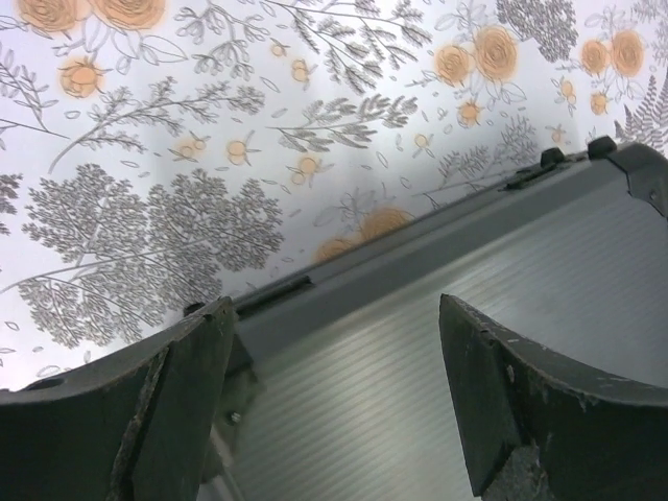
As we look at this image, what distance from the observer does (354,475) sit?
0.640ft

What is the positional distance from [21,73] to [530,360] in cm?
28.0

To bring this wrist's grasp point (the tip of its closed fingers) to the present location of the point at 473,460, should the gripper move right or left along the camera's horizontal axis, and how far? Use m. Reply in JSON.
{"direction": "right", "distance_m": 0.038}

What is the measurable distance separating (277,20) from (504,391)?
0.26 metres

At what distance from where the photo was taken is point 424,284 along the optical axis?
200 millimetres

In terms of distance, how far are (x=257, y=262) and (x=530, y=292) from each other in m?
0.17

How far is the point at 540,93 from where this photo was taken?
338mm

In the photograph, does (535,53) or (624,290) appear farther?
(535,53)

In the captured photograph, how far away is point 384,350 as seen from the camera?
19.5cm

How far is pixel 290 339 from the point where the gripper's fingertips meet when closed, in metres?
0.04

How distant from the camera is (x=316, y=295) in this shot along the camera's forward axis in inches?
7.73

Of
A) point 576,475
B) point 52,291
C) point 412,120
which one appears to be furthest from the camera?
point 412,120

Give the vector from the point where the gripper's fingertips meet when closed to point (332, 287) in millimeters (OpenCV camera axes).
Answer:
(-2, -2, 49)

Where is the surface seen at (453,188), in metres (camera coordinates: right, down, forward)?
(0.087, -0.049, 0.315)

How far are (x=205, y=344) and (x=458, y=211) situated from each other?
0.18 metres

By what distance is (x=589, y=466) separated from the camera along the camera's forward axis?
0.06 metres

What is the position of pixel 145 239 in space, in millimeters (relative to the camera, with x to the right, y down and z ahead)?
(-118, -7, 247)

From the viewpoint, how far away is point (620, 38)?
0.36 meters

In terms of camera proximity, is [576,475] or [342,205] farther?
[342,205]

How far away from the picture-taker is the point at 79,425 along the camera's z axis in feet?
0.20

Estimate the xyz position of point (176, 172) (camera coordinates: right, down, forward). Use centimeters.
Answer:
(-10.0, -4.8, 25.0)

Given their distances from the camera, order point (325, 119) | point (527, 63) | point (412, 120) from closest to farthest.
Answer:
point (325, 119)
point (412, 120)
point (527, 63)

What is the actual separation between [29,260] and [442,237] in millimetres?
229

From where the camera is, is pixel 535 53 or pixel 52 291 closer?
pixel 52 291

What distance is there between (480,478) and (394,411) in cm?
9.6

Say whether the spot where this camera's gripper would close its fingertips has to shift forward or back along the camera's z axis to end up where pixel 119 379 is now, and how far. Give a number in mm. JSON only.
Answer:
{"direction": "back", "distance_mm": 74}

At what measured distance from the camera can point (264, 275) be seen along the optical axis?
0.27 metres
